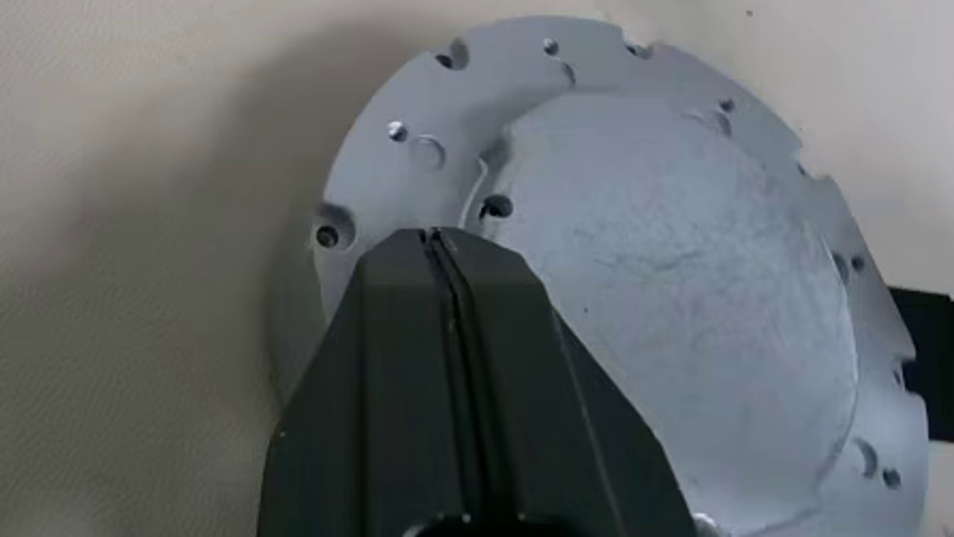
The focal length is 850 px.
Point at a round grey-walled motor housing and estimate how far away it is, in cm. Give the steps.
Pixel: (709, 268)
Opposite edges: (345, 139), (924, 491)
Span in pixels = sqrt((924 - 345)^2 + (491 - 139)^2) = 678 px
Actual span ≈ 9.6 cm
Depth = focal length * actual span / span in pixels = 850 * 9.6 / 678 = 12.0 cm
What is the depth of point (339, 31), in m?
0.160
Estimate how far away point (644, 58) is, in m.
0.137
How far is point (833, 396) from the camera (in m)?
0.117
